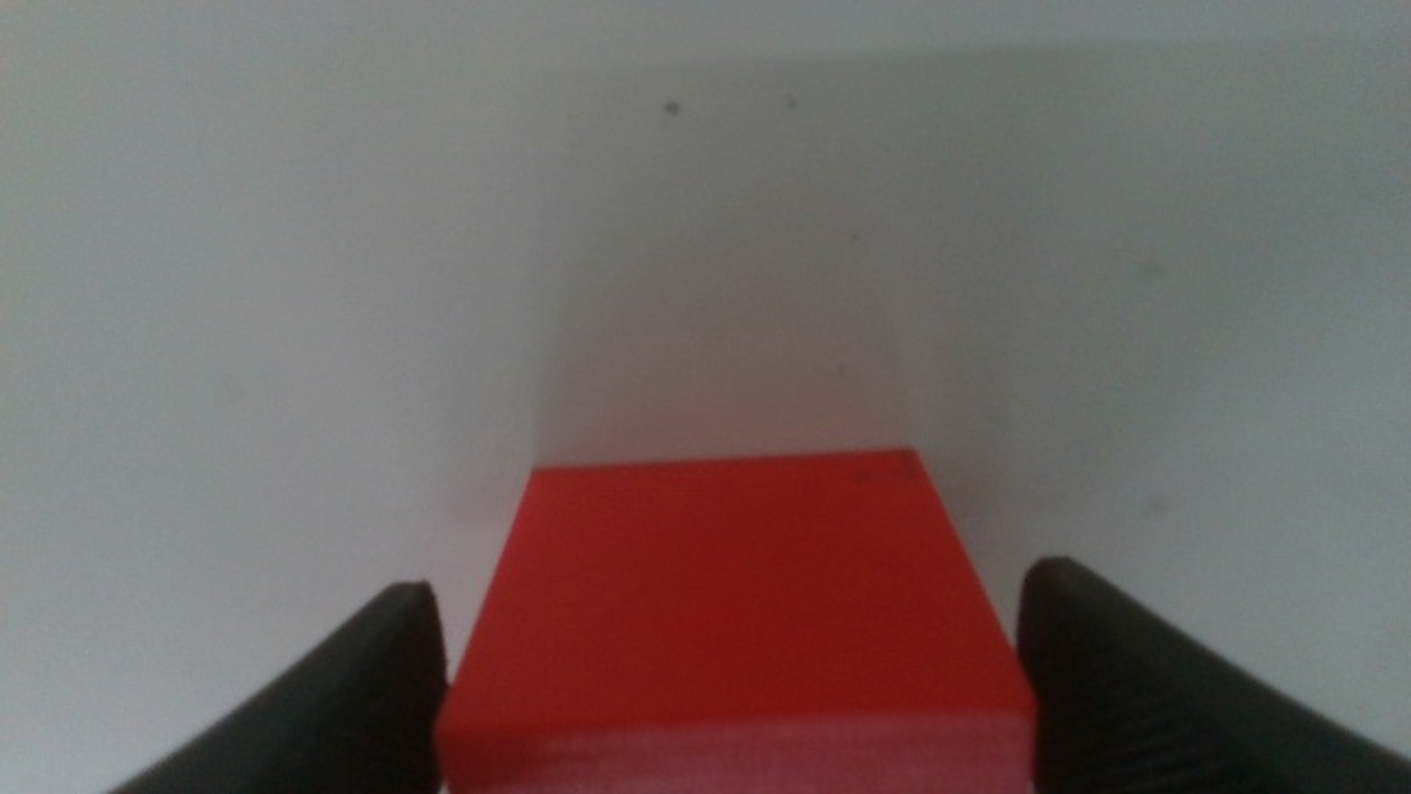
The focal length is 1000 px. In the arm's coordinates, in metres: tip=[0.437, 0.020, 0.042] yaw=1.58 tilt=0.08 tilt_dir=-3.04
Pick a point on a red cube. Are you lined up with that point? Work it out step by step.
Red cube: pixel (739, 607)
Going straight down, the gripper lands at: (747, 641)
Offset right in the picture ≈ -0.001 m
Offset up in the picture ≈ 0.009 m
Picture right, in the arm's axes = (cos(yaw), sin(yaw)) = (cos(1.58), sin(1.58)) = (-0.009, 1.000)
Picture up, in the arm's axes = (-sin(yaw), cos(yaw)) = (-1.000, -0.009)
Move = offset right × picture right + offset up × picture up = -0.001 × (-0.009, 1.000) + 0.009 × (-1.000, -0.009) = (-0.009, -0.001) m
New position = tip + move = (0.437, 0.020) + (-0.009, -0.001) = (0.428, 0.019) m
Distance to move = √((-0.009)² + (-0.001)²) = 0.009 m
Lined up (within 0.02 m)? 0.009 < 0.02, so yes
